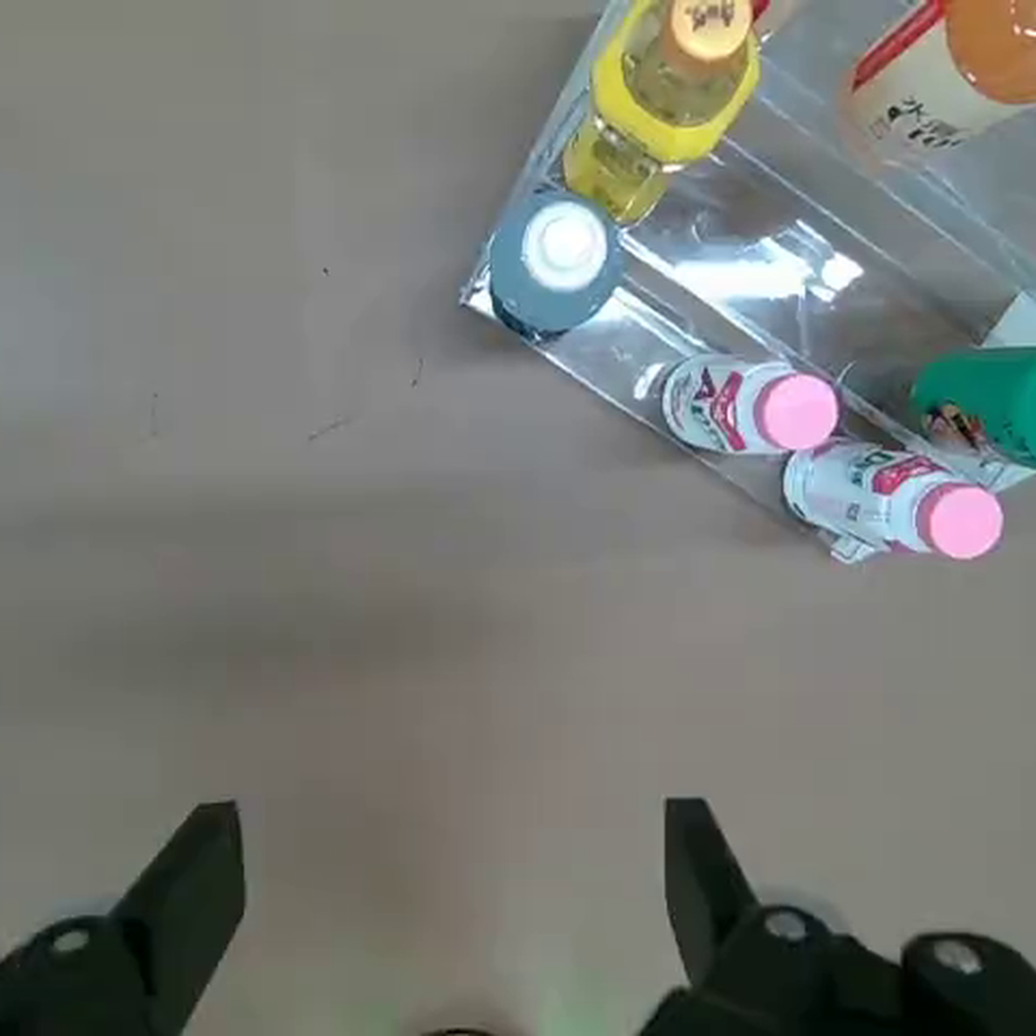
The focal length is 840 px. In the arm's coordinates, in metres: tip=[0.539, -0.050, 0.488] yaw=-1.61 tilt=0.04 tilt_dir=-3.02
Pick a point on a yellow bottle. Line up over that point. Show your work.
Yellow bottle: at (678, 70)
Spot straight below the gripper: (492, 495)
Offset right in the image ≈ 0.073 m
Offset up in the image ≈ 0.194 m
Image right, in the arm's axes = (cos(yaw), sin(yaw)) = (cos(-1.61), sin(-1.61)) = (-0.039, -0.999)
Image up, in the arm's axes = (-sin(yaw), cos(yaw)) = (0.999, -0.039)
Move = offset right × image right + offset up × image up = 0.073 × (-0.039, -0.999) + 0.194 × (0.999, -0.039) = (0.191, -0.080) m
New position = tip + move = (0.539, -0.050) + (0.191, -0.080) = (0.730, -0.130) m
Distance to move = √(0.191² + (-0.080)²) = 0.207 m
Lined up before moving (within 0.02 m)? 0.207 ≥ 0.02, so no
